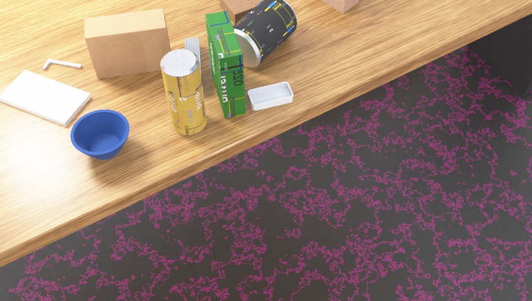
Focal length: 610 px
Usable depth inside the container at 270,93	11mm
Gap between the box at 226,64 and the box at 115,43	66mm
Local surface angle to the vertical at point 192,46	90°
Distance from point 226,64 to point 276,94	142mm
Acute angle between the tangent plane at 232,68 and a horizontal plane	90°
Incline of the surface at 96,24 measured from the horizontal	0°
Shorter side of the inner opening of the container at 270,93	31mm
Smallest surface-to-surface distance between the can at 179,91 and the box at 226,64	27mm
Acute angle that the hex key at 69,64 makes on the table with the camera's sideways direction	14°
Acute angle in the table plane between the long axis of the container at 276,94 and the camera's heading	73°
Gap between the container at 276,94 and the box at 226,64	12mm
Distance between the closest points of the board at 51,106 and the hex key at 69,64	17mm
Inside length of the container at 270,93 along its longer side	64mm
